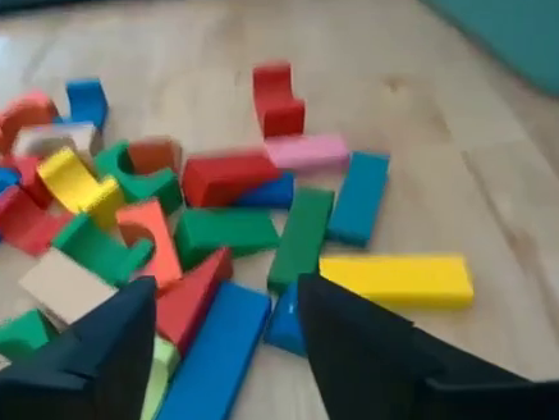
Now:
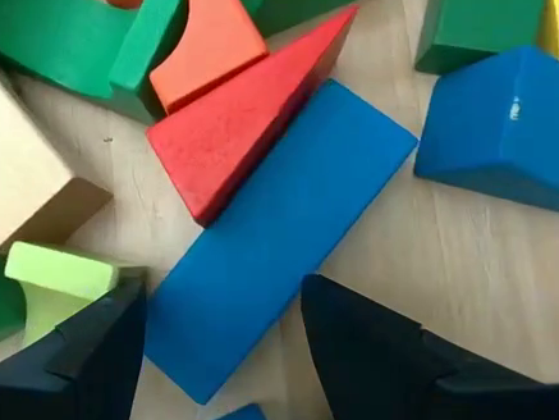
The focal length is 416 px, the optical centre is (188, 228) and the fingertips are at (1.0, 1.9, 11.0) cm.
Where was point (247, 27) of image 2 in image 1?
[176, 263]
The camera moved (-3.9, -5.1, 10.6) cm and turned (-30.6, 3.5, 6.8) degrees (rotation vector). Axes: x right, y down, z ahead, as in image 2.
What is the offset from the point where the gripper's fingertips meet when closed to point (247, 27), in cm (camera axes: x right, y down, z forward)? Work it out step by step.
Match in image 1: (176, 263)
Lens distortion: small
Corrected for the turn = (176, 263) rotated by (30.6, -3.5, -6.8) degrees = (138, 30)
Shift in x = 138 − 247 = -109 px
Pixels from centre = 138 − 188 = -50 px
Depth = (focal length × move right − pixels from centre × move ahead) / shift = (416 × (-3.9) − (-50) × 10.6) / (-109) = (-1622.4 − (-530)) / (-109) = -1092.4 / (-109) = 10.0 cm
Right of the camera = (x − centre x) × depth / focal length = (247 − 188) × 10.0 / 416 = 1.4 cm
Down from the camera = (y − centre y) × depth / focal length = (27 − 228) × 10.0 / 416 = -4.8 cm
Offset = (right, down, depth) − fingertips = (1.4, -4.8, 10.0) − (1.0, 1.9, 11.0) = (0.4, -6.7, -1.0) cm
Between the fingers? no
